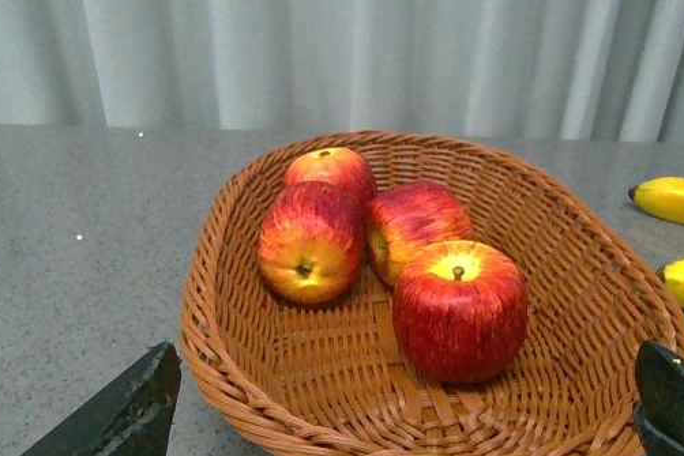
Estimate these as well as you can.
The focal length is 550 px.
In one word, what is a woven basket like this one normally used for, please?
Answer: Storage
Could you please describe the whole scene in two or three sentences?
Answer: A brown woven basket holding four red and yellow apples sits on a speckled grey surface. Parts of two yellow, banana-like objects are visible at the right edge, and a pale, pleated curtain hangs in the background. Dark gripper fingers show at the lower left and right.
Forward distance along the approach axis, fingertips to the apples at <461, 311> in cm? Format: JSON
Answer: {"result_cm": 11.7}
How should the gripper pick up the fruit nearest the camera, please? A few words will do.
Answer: Gently, around its sides
